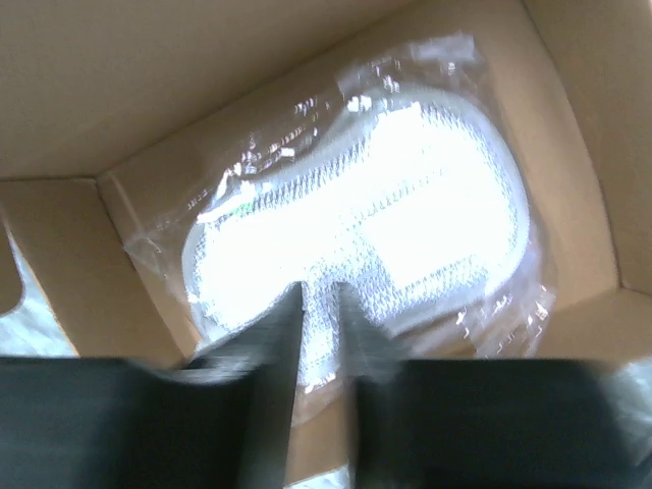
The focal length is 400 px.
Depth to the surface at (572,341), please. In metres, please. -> roughly 0.216 metres
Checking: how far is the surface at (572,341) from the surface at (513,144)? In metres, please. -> roughly 0.112 metres
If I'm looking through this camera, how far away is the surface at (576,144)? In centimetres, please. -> roughly 21.1 centimetres
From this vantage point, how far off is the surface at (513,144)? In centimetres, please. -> roughly 21.2 centimetres
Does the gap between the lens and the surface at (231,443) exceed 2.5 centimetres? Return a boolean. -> true
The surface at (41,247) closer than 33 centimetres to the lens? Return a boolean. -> true
